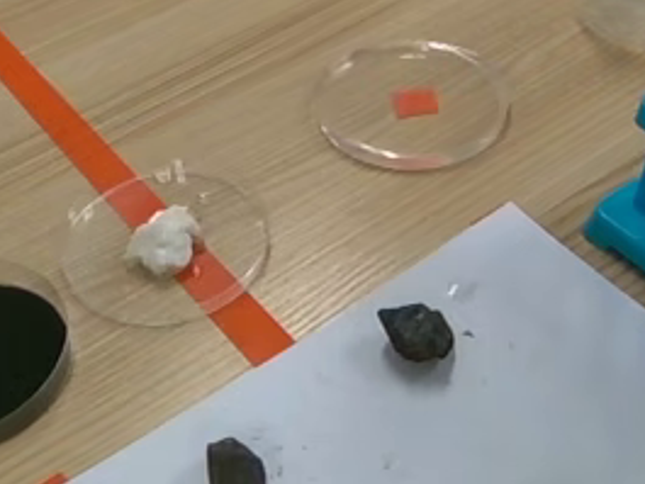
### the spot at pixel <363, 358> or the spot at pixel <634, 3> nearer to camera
The spot at pixel <363, 358>, by the look of it.

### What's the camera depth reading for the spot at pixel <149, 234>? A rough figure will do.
40 centimetres.

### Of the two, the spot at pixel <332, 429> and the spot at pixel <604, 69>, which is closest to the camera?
It looks like the spot at pixel <332, 429> is nearer.

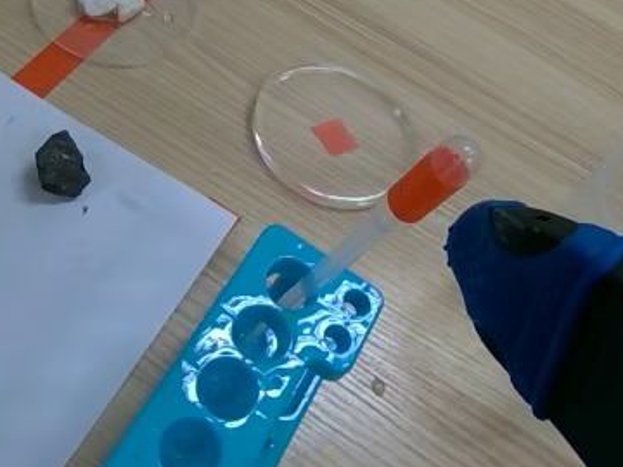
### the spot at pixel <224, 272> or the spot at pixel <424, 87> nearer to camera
The spot at pixel <224, 272>, by the look of it.

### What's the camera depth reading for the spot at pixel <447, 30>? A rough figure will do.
45 centimetres.

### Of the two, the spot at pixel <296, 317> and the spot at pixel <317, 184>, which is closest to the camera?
It looks like the spot at pixel <296, 317> is nearer.

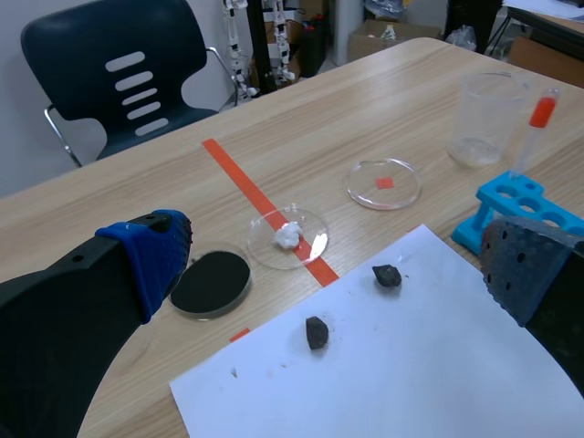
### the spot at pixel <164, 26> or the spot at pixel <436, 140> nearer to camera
The spot at pixel <436, 140>, by the look of it.

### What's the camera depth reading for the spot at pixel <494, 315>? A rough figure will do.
32 centimetres.

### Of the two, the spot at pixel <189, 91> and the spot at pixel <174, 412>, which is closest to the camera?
It looks like the spot at pixel <174, 412> is nearer.

